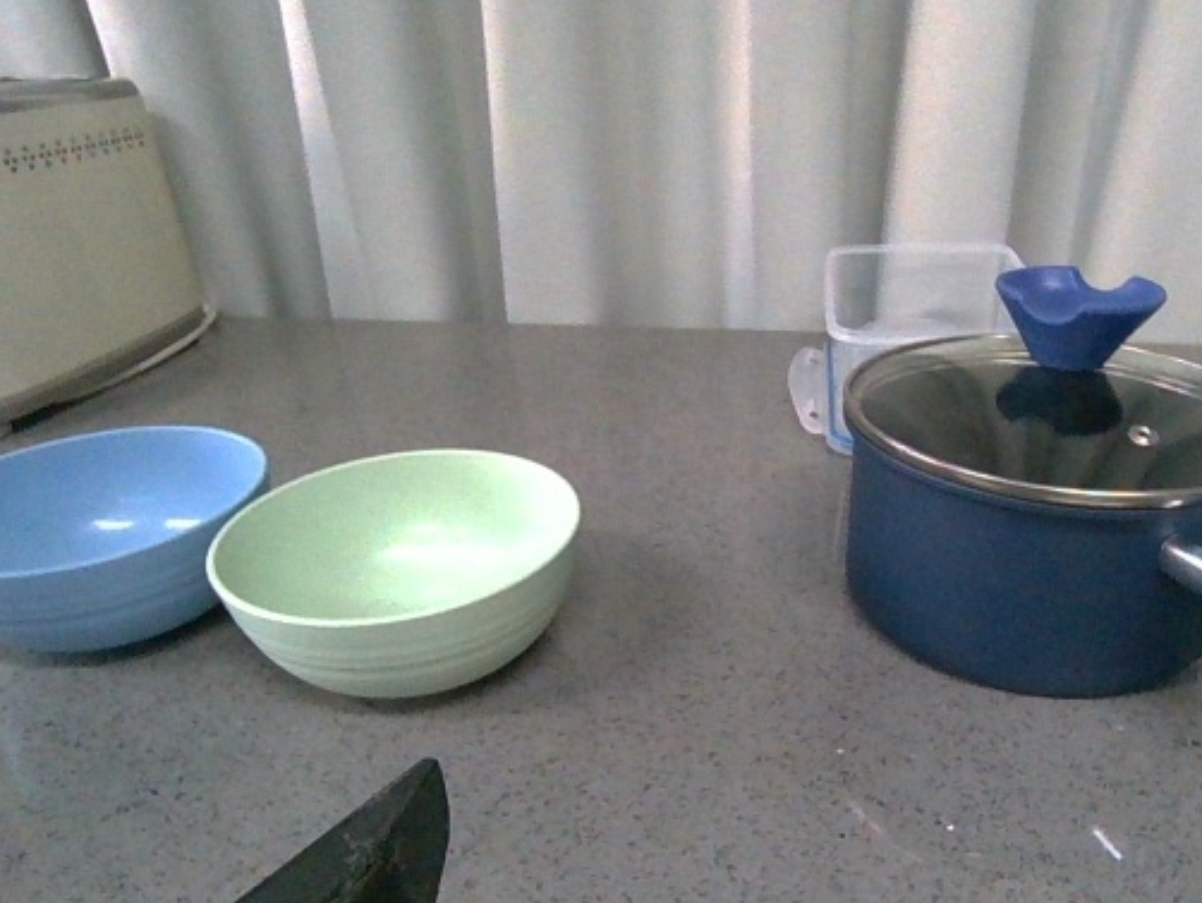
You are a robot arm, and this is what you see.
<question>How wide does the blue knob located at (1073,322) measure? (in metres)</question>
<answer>0.047 metres</answer>
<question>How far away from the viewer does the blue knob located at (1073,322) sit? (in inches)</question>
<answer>13.5 inches</answer>
